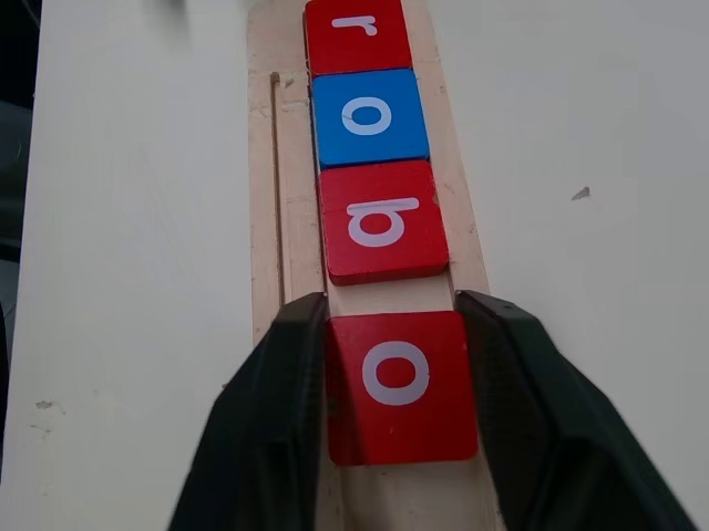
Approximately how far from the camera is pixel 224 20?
0.160 m

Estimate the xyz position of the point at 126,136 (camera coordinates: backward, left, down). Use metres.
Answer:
(-0.147, 0.075, -0.044)

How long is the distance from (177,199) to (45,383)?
6.5 cm

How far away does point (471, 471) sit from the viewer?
0.092m

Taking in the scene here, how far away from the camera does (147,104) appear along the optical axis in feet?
0.494

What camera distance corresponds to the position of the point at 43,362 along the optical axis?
0.125 meters

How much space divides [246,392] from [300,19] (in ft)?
0.392

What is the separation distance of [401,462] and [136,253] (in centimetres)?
9.9

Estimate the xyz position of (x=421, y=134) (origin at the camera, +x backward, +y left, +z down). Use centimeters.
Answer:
(-11.7, -2.0, -3.5)

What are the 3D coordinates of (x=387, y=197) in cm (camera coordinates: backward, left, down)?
(-11.2, -1.0, -1.7)

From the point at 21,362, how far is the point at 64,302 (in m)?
0.020

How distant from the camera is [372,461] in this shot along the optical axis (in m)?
0.086

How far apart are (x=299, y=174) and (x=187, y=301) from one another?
5.0 centimetres

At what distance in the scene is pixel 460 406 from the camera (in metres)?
0.087

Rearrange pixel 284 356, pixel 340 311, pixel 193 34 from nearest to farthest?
pixel 284 356 < pixel 340 311 < pixel 193 34

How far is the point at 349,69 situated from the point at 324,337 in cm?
7.8

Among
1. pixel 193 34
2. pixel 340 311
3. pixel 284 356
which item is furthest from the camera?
pixel 193 34

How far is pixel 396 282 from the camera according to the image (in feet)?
0.366

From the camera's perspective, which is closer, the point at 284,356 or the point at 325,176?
the point at 284,356

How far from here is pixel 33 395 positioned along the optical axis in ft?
0.401

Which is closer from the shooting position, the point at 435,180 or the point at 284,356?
the point at 284,356

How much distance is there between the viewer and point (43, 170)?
0.144 metres

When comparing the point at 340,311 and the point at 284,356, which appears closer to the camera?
the point at 284,356
